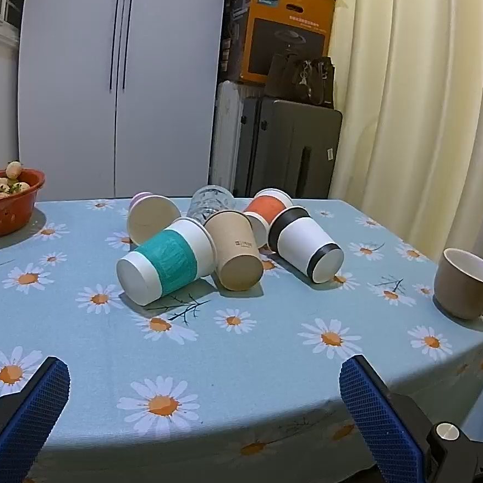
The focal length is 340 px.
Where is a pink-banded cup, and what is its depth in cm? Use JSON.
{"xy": [152, 218], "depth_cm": 44.2}
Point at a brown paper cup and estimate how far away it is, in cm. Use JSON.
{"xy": [234, 250], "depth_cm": 36.7}
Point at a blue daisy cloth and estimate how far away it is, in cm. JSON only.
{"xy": [261, 371], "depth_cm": 27.9}
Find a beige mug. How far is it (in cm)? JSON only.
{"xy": [465, 283], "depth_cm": 33.2}
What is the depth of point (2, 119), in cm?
123.4
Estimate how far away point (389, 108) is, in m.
1.048
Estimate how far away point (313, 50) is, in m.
1.307
